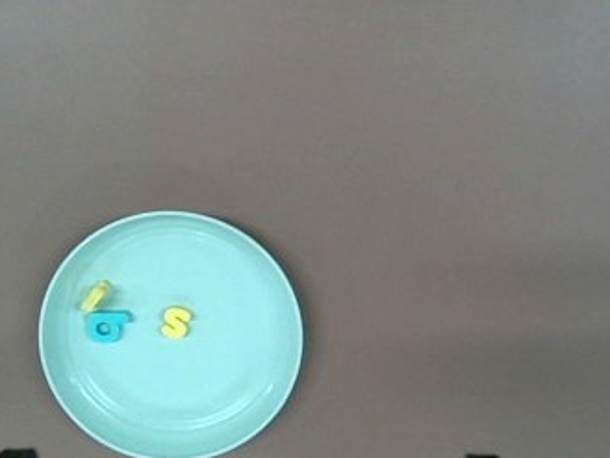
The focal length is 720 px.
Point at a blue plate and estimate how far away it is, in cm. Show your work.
Position in the image: (162, 399)
Edges: (39, 336), (301, 336)
Size in pixels = 301 - 39 = 262 px
Actual size ≈ 19.8 cm
Distance from the camera = focal length * actual size / size in pixels = 720 * 19.8 / 262 = 54.4 cm
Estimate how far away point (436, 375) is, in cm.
57.8
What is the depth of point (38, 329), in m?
0.565
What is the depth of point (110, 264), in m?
0.550
